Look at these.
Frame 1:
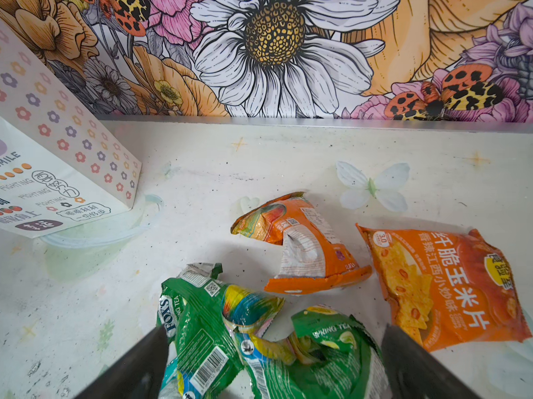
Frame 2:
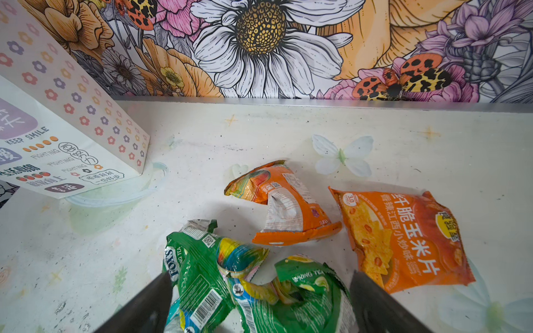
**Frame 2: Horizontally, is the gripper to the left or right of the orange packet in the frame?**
left

